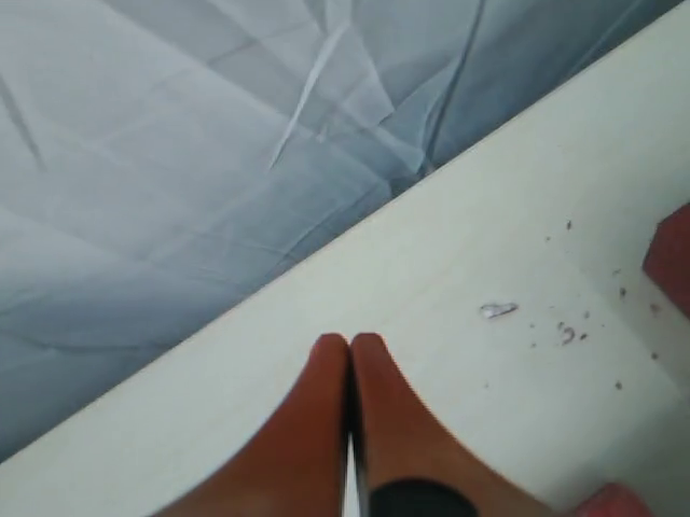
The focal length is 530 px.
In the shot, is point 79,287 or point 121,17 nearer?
point 121,17

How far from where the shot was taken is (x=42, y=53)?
161 millimetres

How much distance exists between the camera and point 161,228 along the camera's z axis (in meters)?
0.246

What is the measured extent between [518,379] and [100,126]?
0.603 feet

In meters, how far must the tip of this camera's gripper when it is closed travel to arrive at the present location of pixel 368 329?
0.123

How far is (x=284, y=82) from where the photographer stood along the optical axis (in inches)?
8.31

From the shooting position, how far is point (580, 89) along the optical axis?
0.247 metres

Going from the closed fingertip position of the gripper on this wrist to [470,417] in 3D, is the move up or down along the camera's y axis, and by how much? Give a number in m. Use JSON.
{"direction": "down", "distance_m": 0.041}

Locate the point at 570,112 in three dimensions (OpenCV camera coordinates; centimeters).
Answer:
(10.4, -5.6, 24.5)

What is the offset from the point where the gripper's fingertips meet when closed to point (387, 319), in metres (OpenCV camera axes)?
(0.018, 0.007, 0.120)

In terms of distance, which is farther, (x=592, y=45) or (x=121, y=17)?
(x=592, y=45)

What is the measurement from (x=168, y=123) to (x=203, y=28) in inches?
1.60

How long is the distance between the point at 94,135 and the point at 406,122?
0.467 feet

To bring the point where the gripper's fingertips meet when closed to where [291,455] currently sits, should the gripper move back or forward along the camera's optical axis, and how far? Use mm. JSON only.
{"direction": "back", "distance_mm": 48}

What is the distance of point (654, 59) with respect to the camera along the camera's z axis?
0.239m

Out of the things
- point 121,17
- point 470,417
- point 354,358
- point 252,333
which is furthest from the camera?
point 252,333

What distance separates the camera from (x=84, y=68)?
0.170m

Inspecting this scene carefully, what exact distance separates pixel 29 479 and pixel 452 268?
24.2 centimetres

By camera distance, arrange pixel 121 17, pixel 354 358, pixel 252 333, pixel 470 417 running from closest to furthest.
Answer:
pixel 354 358 → pixel 121 17 → pixel 470 417 → pixel 252 333

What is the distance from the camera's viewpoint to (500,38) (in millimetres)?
248

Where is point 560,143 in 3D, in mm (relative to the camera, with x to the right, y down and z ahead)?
(98, -41, 241)

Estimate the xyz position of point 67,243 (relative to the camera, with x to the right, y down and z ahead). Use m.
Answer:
(-0.117, 0.004, 0.227)

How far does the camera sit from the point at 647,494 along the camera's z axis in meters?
0.184

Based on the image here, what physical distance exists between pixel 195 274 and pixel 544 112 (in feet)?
0.635

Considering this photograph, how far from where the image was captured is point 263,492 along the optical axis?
0.204 feet

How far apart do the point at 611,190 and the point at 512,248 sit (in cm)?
4.7

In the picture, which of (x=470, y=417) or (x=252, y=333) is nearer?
(x=470, y=417)
